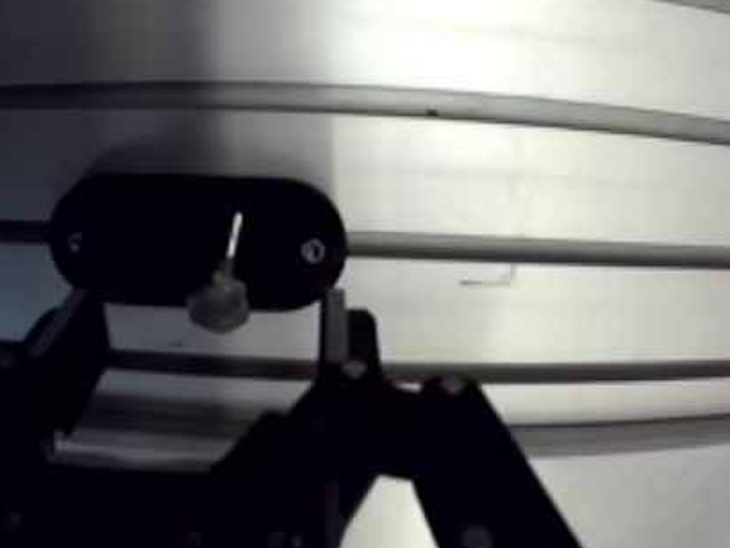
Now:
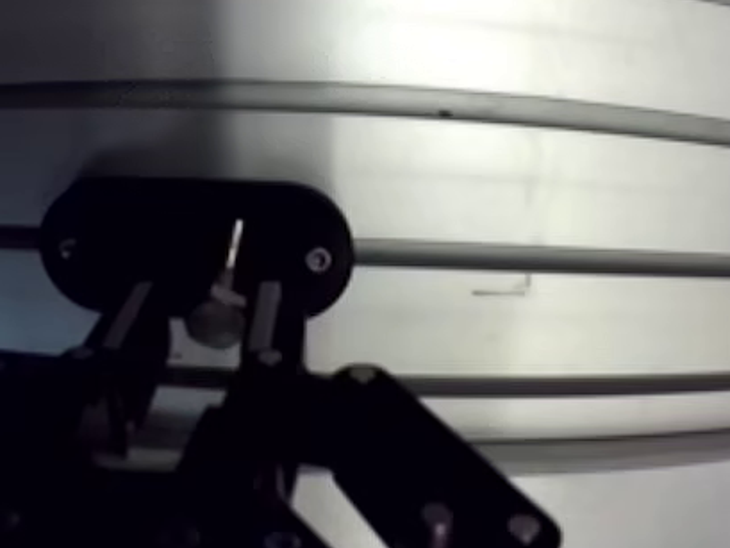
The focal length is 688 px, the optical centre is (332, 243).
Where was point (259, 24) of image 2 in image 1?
[255, 29]
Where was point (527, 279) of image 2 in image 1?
[512, 270]
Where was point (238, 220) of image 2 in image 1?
[237, 214]
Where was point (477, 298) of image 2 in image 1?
[463, 288]
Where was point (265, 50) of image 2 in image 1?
[256, 55]
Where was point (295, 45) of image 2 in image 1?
[287, 49]
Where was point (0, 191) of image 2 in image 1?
[11, 189]
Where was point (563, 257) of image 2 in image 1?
[547, 250]
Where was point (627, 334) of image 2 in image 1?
[611, 324]
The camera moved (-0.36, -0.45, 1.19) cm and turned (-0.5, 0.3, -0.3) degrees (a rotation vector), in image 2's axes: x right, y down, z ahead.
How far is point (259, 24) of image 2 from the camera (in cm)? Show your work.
In image 1: (255, 29)
Lens distortion: too large to triangulate
Depth ~ 20.2 cm
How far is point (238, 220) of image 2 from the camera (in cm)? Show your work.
In image 1: (237, 214)
Lens distortion: small
Without the rotation = (237, 214) rotated by (0.5, -0.3, 0.3) degrees = (233, 207)
Disparity in y = 207 - 220 = -13 px
Pixels from centre = 207 - 243 = -36 px
Depth = (focal length * move down - pixels from centre * move ahead) / disparity = (688 * (-0.45) - (-36) * 1.19) / (-13) = (-309.6 - (-42.84)) / (-13) = -266.76 / (-13) = 20.5 cm
